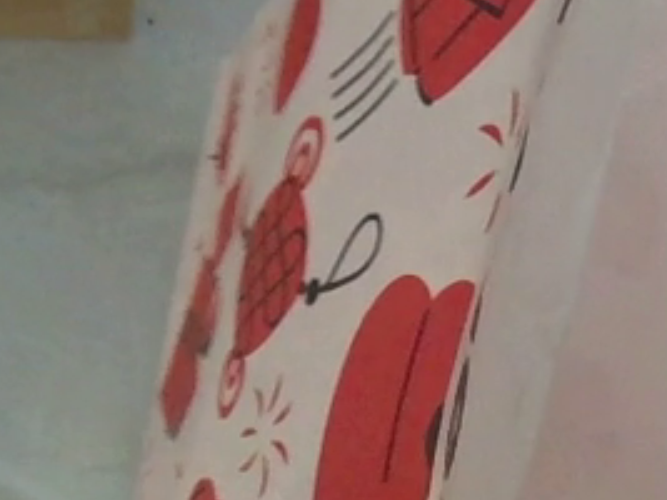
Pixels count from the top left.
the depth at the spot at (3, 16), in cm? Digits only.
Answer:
37.4
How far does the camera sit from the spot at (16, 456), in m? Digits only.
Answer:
0.348
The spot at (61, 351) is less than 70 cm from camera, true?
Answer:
Yes.
